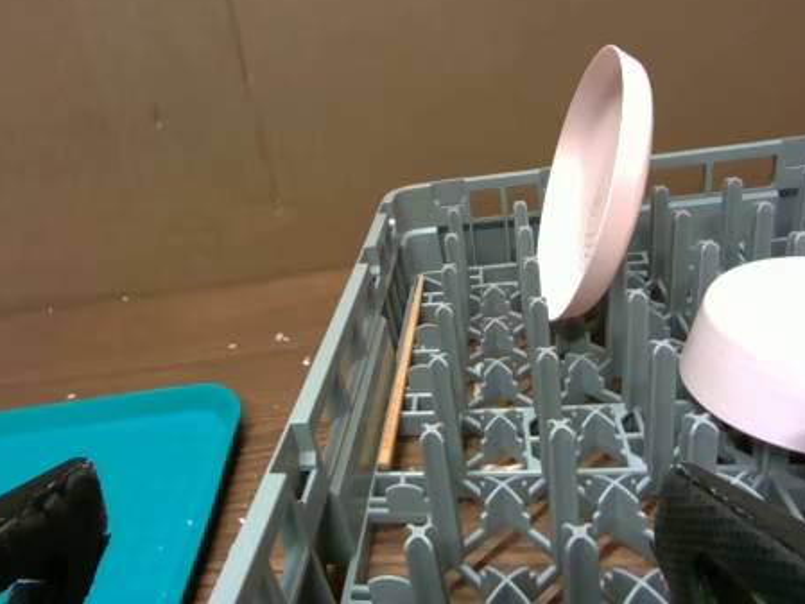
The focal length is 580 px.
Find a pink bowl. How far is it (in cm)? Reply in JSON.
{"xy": [601, 239], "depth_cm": 31.4}
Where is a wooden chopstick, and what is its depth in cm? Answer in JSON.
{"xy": [416, 293], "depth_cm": 52.0}
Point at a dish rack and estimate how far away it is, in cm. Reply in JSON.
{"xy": [504, 520], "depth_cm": 28.1}
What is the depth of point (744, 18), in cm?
52.2
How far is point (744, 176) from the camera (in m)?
0.506
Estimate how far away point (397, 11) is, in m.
0.534
